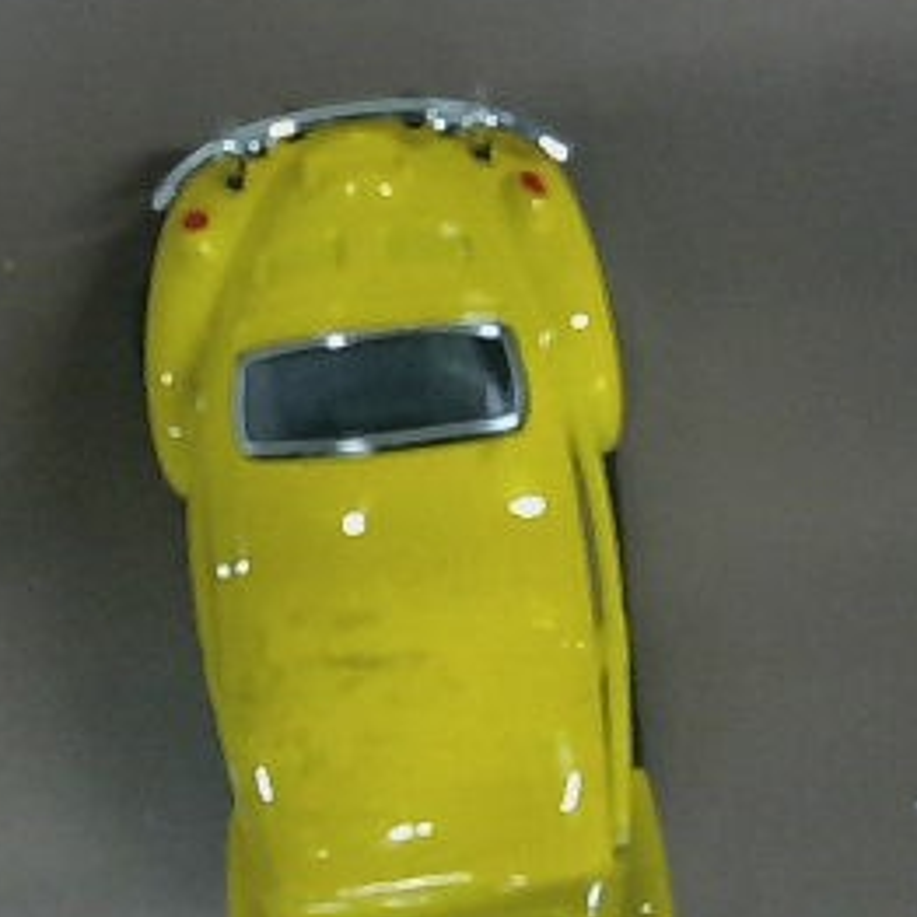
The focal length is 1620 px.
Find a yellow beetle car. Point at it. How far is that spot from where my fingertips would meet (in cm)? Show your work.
Where the fingertips would meet: at (415, 900), depth ~ 16.0 cm
Yellow beetle car: at (386, 365), depth ~ 14.9 cm
Ahead = object depth - fingertip depth = 14.9 - 16.0 = -1.1 cm
Right of the fingertips ~ -0.4 cm
Down from the fingertips ~ -5.3 cm
Straight-line distance = sqrt(ahead**2 + right**2 + down**2) = sqrt((-1.1)**2 + (-0.4)**2 + (-5.3)**2) = 5.4 cm
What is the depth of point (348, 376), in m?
0.149
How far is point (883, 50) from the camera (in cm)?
16.9
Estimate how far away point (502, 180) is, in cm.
15.7
